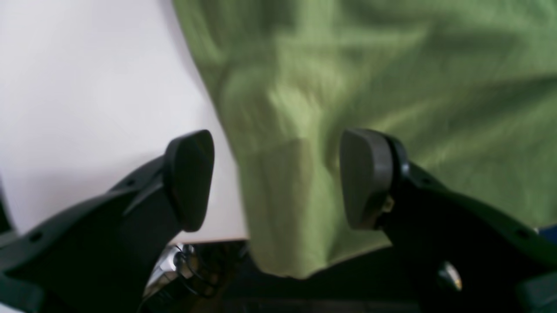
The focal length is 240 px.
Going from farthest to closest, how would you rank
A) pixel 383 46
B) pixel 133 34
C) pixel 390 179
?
1. pixel 133 34
2. pixel 383 46
3. pixel 390 179

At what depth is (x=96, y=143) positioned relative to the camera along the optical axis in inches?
9.25

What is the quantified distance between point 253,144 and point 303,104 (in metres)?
0.049

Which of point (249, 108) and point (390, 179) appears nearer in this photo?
point (390, 179)

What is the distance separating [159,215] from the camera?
0.077 metres

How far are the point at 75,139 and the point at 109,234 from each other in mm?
251

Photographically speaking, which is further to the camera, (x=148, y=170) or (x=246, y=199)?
(x=246, y=199)

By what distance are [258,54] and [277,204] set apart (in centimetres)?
11.4

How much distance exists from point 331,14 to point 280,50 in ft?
0.132

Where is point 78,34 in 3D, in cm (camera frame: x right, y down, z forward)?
(-19.6, -12.0, 22.2)

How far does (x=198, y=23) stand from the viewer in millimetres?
185

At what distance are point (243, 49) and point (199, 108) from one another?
60 mm

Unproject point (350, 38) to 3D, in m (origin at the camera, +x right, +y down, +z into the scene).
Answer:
(0.044, -0.080, 0.155)

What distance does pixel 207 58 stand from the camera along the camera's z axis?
186mm

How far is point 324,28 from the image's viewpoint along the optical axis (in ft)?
0.516

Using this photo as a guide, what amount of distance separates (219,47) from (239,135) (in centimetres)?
7.1

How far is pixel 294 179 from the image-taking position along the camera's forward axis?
7.03 inches

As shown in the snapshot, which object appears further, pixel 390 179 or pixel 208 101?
pixel 208 101

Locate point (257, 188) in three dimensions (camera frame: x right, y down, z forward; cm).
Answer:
(-2.1, 2.3, 19.0)

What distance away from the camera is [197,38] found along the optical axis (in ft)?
0.611

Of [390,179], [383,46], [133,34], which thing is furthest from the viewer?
[133,34]

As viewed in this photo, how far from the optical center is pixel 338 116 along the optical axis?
0.169 meters

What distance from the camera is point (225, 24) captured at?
0.180m
